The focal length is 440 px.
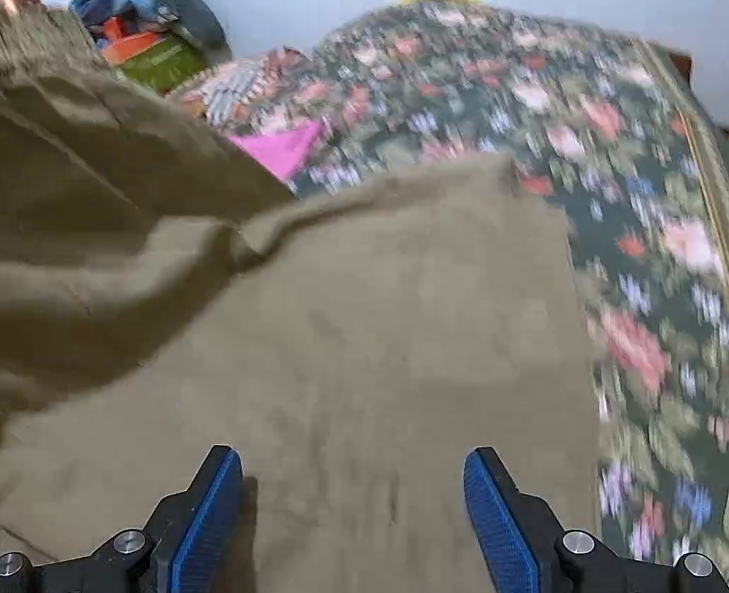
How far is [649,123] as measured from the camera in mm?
341

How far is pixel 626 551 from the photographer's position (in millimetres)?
114

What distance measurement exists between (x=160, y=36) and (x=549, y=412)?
1.880 meters

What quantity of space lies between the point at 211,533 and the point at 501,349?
131mm

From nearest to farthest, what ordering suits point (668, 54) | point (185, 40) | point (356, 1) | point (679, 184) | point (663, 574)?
point (663, 574)
point (679, 184)
point (668, 54)
point (356, 1)
point (185, 40)

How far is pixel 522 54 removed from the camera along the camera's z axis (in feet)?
1.626

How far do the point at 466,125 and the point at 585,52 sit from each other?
27.3cm

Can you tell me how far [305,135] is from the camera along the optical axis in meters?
0.457

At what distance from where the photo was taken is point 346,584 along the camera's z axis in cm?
10.6

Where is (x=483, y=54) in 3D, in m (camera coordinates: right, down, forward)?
(0.170, -0.352, 0.544)

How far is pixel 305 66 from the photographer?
68.6 cm

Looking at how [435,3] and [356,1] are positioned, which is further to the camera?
[356,1]

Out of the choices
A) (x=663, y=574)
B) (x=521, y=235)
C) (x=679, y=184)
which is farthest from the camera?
(x=679, y=184)

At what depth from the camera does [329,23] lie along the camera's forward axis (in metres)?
1.442

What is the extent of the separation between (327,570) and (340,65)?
70.4cm

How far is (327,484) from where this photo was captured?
0.132 meters

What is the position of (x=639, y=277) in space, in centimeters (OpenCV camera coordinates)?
(18.5, -1.8, 25.3)

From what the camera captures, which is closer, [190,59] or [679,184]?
[679,184]

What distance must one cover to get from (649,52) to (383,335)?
2.002ft

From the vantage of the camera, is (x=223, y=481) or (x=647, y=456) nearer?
(x=223, y=481)

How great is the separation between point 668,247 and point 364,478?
0.920ft

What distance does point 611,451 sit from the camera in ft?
0.480

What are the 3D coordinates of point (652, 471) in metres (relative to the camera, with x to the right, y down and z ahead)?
(0.120, 0.067, 0.141)
